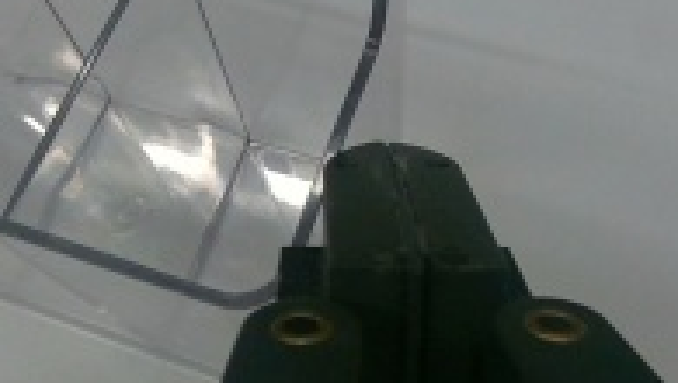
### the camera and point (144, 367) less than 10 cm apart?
no

